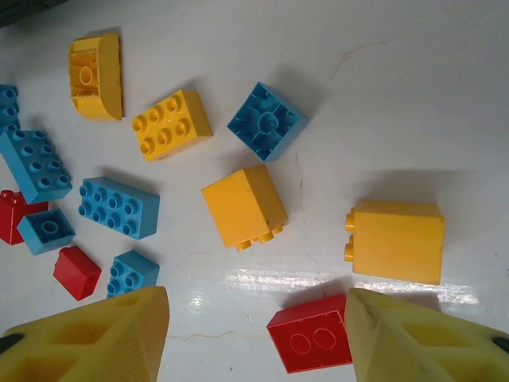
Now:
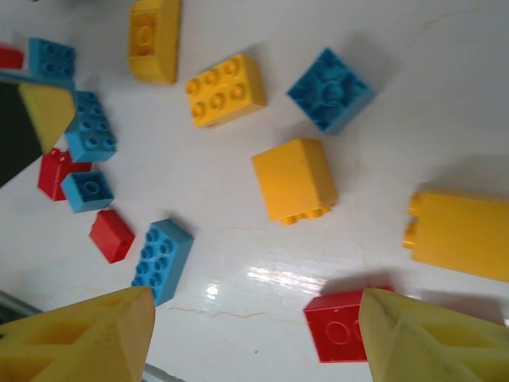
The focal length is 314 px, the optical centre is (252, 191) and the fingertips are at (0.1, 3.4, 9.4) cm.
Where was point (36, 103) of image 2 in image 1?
out of view
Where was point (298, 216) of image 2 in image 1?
[251, 240]
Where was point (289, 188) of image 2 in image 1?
[239, 216]
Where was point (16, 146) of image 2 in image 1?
out of view
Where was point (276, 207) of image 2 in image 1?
[229, 234]
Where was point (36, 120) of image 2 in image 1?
out of view
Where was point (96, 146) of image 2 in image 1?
[50, 186]
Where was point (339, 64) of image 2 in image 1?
[271, 96]
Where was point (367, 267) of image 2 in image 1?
[321, 278]
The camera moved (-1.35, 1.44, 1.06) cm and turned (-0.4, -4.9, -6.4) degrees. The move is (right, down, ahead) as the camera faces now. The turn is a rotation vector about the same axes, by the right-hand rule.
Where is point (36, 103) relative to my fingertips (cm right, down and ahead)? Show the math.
Match in image 1: out of view, so can't triangulate
Estimated depth ~ 15.0 cm
Right of the camera ~ -10.5 cm
Down from the camera ~ -4.2 cm
Offset = (right, down, depth) - fingertips = (-10.5, -4.2, 15.0) - (0.1, 3.4, 9.4) = (-10.6, -7.6, 5.6) cm
Between the fingers? no
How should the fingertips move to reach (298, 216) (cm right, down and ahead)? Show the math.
Match in image 1: (251, 240)
Lens distortion: small
Without the rotation = (251, 240) rotated by (0.4, 4.9, 6.4) degrees = (272, 239)
Parallax in x = 272 - 298 = -26 px
Pixels from centre = 272 - 252 = 20 px
Depth = (focal length * move right - pixels from centre * move ahead) / parallax = (314 * (-1.35) - 20 * 1.06) / (-26) = (-423.9 - 21.2) / (-26) = -445.1 / (-26) = 17.1 cm
Right of the camera = (x - centre x) * depth / focal length = (298 - 252) * 17.1 / 314 = 2.5 cm
Down from the camera = (y - centre y) * depth / focal length = (216 - 191) * 17.1 / 314 = 1.4 cm
Offset = (right, down, depth) - fingertips = (2.5, 1.4, 17.1) - (0.1, 3.4, 9.4) = (2.4, -2.0, 7.7) cm
Between the fingers? no
